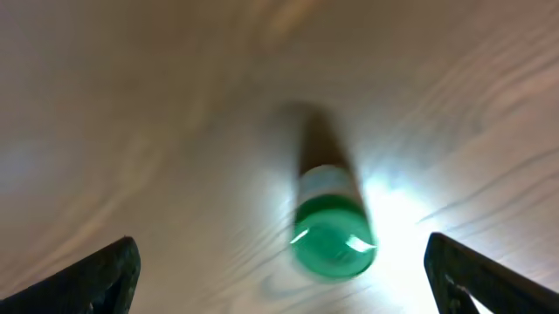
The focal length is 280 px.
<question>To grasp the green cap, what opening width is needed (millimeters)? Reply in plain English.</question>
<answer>Approximately 55 mm.</answer>
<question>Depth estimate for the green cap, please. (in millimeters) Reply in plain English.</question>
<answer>Roughly 192 mm from the viewpoint.</answer>
